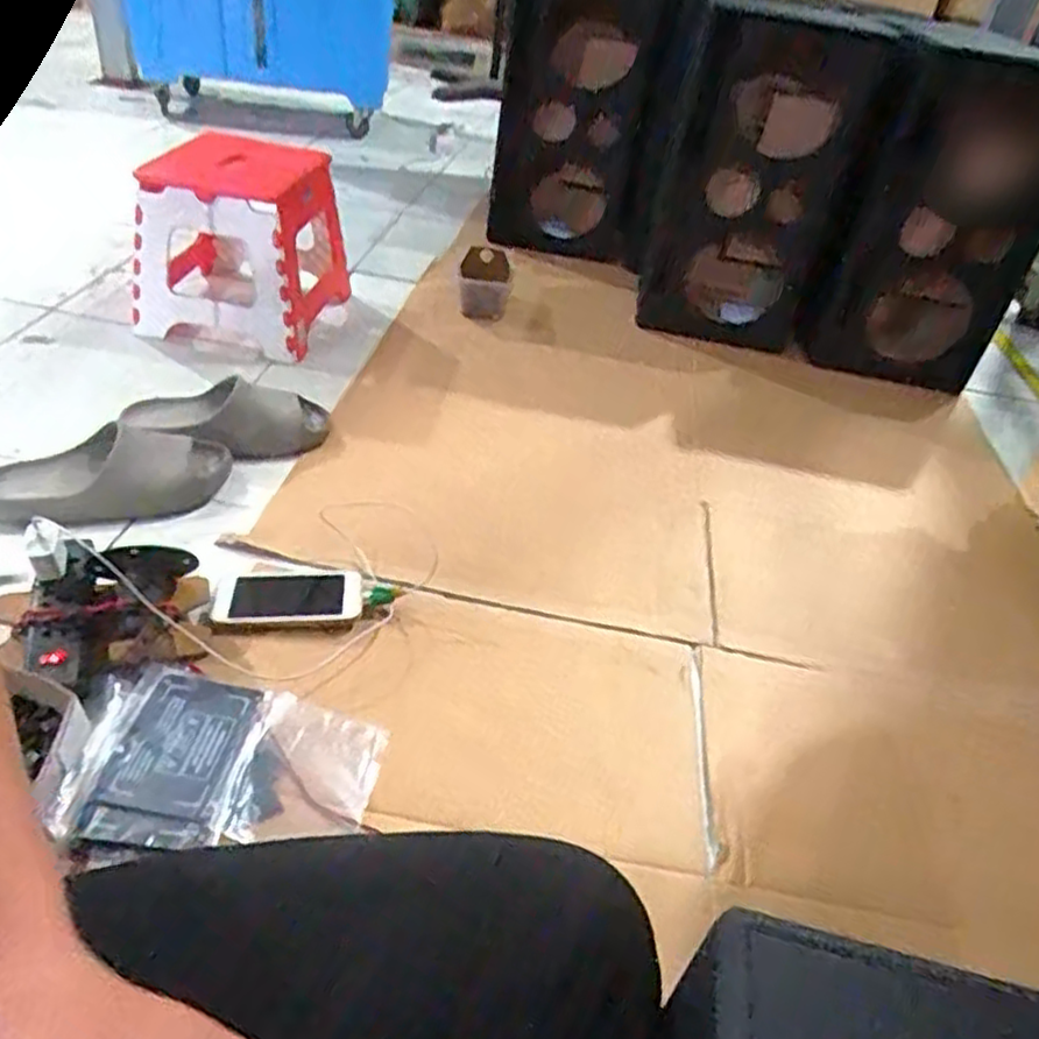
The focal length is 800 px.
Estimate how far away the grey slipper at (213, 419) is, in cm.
111.0
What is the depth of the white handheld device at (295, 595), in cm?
90.3
